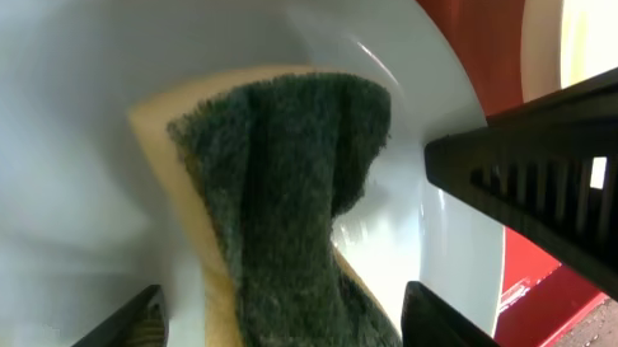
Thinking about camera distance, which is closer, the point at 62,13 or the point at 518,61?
the point at 62,13

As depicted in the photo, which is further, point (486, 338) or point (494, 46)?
point (494, 46)

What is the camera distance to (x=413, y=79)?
0.131 metres

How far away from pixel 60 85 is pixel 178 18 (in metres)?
0.032

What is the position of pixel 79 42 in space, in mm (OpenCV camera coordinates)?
(-52, -30, 89)

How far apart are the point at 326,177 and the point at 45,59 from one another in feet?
0.220

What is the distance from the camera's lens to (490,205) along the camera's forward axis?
12.8 centimetres

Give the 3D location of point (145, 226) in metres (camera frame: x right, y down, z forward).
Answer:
(-0.043, 0.014, 0.106)

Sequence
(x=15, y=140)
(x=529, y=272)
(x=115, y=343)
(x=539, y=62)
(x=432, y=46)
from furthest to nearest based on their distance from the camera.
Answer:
1. (x=529, y=272)
2. (x=539, y=62)
3. (x=432, y=46)
4. (x=15, y=140)
5. (x=115, y=343)

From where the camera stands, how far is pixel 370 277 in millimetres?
142

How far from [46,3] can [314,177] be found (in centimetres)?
6.8

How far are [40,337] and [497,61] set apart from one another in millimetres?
174

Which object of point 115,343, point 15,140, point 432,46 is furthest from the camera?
point 432,46

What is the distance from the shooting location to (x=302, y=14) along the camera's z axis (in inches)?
4.40

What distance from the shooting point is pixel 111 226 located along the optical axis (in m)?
0.102

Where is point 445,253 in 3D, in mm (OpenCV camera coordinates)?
(50, 29, 155)

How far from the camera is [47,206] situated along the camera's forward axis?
9.4 centimetres

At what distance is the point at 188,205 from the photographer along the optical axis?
0.266 feet

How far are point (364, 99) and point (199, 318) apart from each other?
7.6 centimetres

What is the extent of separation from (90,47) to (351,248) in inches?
3.71

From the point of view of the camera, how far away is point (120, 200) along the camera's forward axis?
0.102 metres

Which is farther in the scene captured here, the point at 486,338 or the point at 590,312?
the point at 590,312

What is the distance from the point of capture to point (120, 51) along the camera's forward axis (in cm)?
9.4
